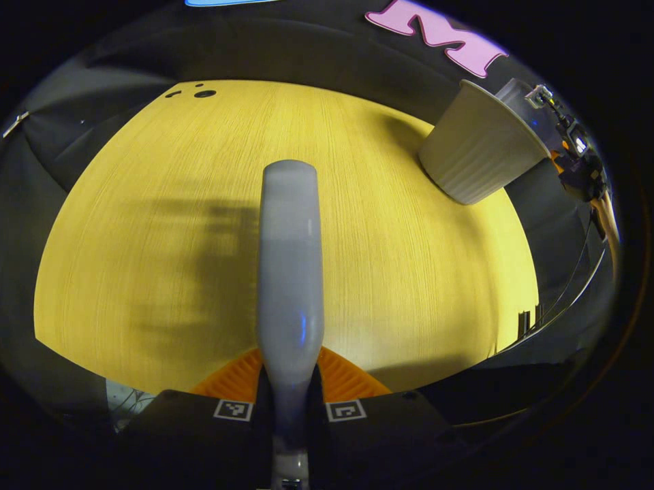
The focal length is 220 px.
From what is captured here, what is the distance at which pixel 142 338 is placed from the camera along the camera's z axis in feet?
0.412

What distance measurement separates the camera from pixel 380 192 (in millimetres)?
287

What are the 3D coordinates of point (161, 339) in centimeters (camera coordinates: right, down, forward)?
(-14.2, 9.7, 13.3)

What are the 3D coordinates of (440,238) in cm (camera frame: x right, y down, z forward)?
(16.7, -1.1, 28.8)

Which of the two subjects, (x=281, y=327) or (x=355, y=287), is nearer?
(x=281, y=327)

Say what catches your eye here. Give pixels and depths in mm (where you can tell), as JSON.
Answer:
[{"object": "white ribbed garbage bin", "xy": [479, 153]}, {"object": "grey broom", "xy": [290, 272], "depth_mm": 104}, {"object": "yellow desktop", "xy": [400, 258], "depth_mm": 248}]

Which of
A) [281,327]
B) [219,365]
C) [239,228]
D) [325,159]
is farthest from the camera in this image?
[325,159]

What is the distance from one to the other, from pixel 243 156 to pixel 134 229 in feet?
0.557

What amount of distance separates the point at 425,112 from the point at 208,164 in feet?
2.014

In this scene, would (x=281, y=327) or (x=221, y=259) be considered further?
(x=221, y=259)

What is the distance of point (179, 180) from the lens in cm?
20.5

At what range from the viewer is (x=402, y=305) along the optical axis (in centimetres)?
22.3

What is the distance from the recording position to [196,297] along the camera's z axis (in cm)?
16.1

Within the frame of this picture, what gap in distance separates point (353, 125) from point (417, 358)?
1.409 feet

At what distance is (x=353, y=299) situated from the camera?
0.208 meters

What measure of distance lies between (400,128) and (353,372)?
0.518 m

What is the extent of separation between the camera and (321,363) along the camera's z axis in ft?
0.351

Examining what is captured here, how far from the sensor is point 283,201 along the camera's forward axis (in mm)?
117
